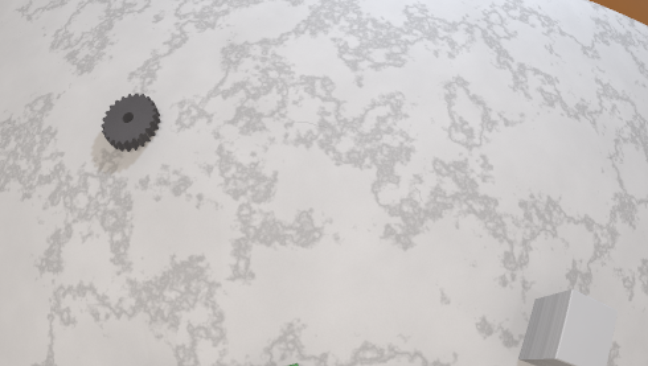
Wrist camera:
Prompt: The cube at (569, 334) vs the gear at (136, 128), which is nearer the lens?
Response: cube

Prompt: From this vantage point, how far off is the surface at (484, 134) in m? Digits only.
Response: 0.228

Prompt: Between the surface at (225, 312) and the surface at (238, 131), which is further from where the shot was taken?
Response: surface at (238, 131)

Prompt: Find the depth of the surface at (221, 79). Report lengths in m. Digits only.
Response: 0.232

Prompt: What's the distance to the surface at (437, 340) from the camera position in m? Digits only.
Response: 0.176

